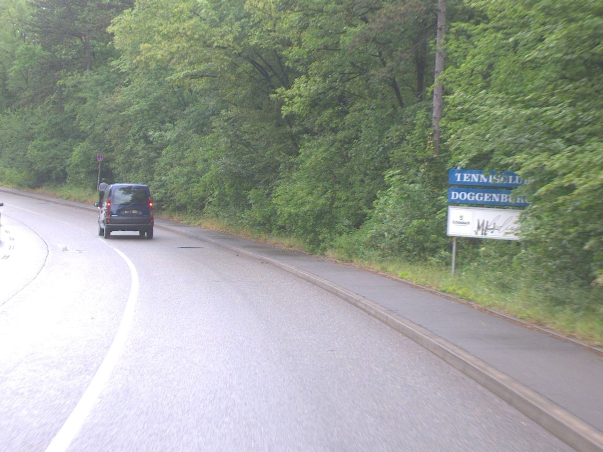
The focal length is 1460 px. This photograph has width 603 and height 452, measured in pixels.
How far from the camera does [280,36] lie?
40.4m

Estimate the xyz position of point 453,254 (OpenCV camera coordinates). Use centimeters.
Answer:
(296, 55, 2851)

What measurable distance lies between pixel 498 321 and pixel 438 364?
400cm

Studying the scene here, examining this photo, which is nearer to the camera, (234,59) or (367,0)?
(367,0)

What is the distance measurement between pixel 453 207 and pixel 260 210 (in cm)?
2052

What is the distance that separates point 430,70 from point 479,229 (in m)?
11.1

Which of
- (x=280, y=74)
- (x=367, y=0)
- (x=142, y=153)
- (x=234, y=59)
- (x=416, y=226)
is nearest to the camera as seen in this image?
(x=416, y=226)

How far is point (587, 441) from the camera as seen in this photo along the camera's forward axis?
8971mm

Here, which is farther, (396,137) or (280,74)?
(280,74)

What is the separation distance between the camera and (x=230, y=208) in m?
56.9

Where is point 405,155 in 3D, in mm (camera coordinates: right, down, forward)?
(2353, -1571, 33018)

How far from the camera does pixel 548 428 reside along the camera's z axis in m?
10.0

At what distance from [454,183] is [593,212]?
44.6 ft

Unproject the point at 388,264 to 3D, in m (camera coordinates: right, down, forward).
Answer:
(1.74, 0.77, 29.26)

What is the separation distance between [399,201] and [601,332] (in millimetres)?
16108

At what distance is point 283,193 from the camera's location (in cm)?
4578

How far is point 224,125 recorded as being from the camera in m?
60.9

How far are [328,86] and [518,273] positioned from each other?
1384cm

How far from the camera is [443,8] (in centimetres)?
3209

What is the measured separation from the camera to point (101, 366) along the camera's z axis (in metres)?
13.6

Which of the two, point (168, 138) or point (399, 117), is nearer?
point (399, 117)

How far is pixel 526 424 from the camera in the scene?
10318 mm

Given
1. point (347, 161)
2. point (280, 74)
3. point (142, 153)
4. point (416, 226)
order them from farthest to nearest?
point (142, 153), point (280, 74), point (347, 161), point (416, 226)
